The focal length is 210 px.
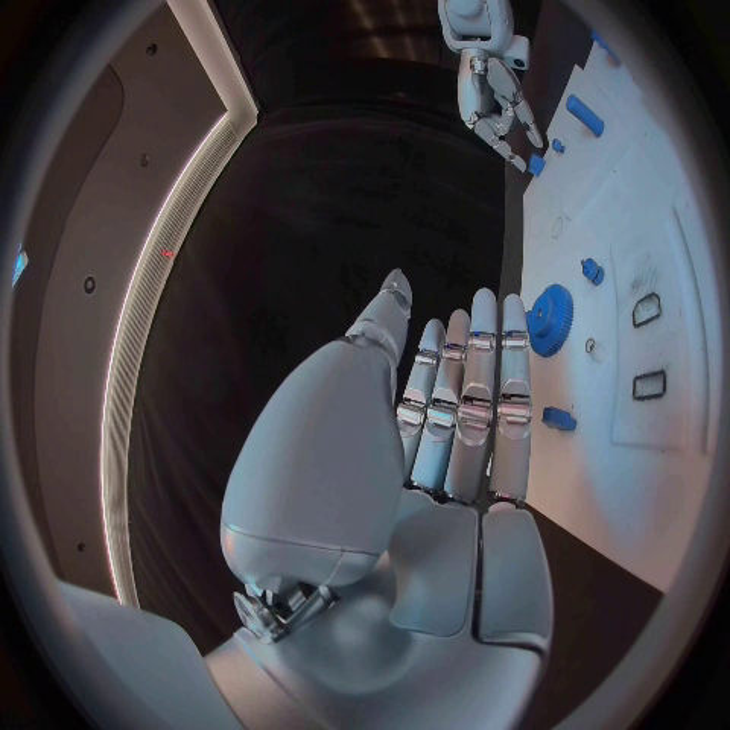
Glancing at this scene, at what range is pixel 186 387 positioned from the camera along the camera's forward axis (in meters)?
0.695

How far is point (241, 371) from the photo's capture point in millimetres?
650

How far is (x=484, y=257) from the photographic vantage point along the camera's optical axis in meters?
0.560

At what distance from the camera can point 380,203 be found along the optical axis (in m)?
0.660

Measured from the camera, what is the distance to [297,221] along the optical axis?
28.15 inches

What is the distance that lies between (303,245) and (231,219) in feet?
1.670

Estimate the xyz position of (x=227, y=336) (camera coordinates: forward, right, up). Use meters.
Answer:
(0.687, -0.539, 0.085)

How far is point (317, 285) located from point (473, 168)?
712mm

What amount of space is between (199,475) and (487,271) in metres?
1.185

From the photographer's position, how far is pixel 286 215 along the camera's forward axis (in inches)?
28.86

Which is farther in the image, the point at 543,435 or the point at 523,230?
the point at 523,230

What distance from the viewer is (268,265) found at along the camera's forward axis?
702 mm

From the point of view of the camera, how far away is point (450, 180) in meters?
0.626

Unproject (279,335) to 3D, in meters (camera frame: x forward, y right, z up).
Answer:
(0.641, -0.291, 0.076)

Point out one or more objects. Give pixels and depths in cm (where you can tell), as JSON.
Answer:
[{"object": "gear", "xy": [551, 321], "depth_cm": 14.5}, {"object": "small blue peg", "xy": [558, 415]}]

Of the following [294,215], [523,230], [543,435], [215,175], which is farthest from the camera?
[215,175]

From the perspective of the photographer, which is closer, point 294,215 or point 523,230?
point 523,230

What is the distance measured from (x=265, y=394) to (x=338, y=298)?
1.105 feet
